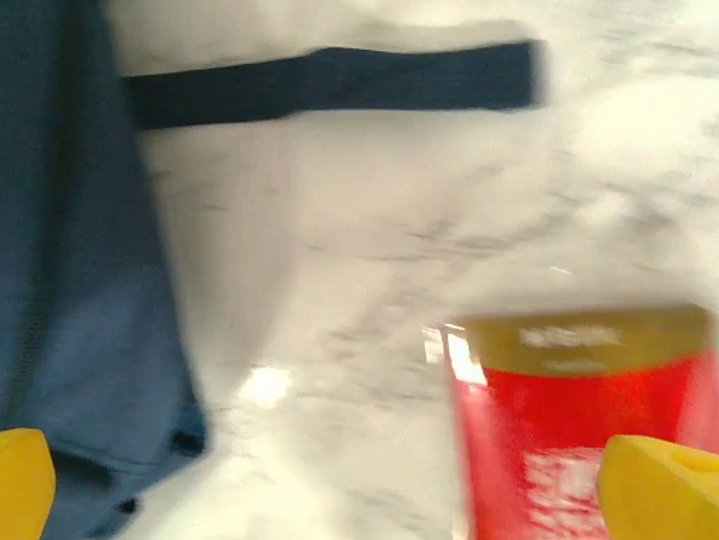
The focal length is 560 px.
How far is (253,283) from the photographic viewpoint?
0.759 feet

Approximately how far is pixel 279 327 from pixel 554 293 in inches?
4.16

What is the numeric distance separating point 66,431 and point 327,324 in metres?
0.10

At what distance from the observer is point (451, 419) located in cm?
20.3

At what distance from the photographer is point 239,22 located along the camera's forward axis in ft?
0.76

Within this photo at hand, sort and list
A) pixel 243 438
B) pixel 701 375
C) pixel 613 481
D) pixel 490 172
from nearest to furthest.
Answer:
pixel 613 481
pixel 701 375
pixel 490 172
pixel 243 438

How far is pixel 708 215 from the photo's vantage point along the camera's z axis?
0.17 metres

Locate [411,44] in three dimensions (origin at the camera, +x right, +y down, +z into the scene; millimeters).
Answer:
(19, -83, 204)

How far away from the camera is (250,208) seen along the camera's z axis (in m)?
0.23

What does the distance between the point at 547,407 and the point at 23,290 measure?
0.17m

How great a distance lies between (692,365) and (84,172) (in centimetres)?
20.5

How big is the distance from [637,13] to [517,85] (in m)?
0.04

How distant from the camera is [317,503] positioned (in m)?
0.22

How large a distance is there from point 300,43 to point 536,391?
157 millimetres

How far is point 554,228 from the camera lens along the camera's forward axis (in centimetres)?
18.8

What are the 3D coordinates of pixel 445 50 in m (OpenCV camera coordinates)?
(0.031, -0.079, 0.199)

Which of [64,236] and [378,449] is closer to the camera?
[64,236]

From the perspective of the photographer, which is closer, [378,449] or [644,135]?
[644,135]

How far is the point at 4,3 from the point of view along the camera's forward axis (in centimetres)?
18.7

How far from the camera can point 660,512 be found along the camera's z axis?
0.08 metres

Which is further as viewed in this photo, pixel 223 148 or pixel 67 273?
pixel 223 148

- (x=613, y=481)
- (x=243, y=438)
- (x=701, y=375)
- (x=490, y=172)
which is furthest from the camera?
(x=243, y=438)

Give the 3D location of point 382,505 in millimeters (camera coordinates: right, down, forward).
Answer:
(8, 88, 213)
